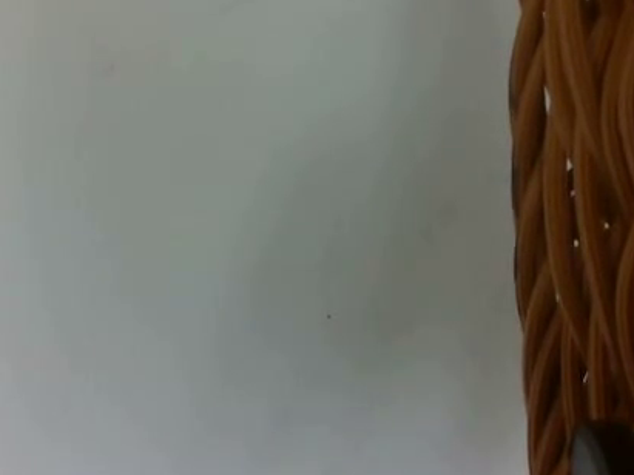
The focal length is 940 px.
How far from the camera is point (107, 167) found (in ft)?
0.94

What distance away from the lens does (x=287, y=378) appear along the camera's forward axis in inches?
12.37

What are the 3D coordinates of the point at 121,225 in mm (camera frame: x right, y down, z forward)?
(-60, -4, 289)

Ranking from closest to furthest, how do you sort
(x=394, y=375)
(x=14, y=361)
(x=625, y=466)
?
(x=625, y=466) < (x=14, y=361) < (x=394, y=375)

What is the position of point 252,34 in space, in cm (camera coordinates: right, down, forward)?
(-2.2, -6.8, 31.6)

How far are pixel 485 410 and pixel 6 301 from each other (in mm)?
179

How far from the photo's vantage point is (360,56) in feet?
1.11

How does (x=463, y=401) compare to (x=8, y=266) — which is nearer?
(x=8, y=266)

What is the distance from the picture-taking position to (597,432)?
0.11 m

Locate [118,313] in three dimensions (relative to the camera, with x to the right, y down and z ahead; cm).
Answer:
(-6.0, 2.3, 28.6)

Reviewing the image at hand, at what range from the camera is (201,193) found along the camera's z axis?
30.3cm

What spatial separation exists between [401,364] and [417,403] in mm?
15

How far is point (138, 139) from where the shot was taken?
29.3 cm

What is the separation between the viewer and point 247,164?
0.31m

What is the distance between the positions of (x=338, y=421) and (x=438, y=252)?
0.07 metres

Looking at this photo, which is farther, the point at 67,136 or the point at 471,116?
the point at 471,116

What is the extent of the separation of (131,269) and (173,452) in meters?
0.06

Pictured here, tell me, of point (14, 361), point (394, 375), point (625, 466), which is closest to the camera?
point (625, 466)

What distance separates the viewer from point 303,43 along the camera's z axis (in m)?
0.33

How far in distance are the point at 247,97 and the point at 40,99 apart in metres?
0.07

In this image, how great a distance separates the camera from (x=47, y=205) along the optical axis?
0.28 m

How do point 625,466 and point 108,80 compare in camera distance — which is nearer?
point 625,466

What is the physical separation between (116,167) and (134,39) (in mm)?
41
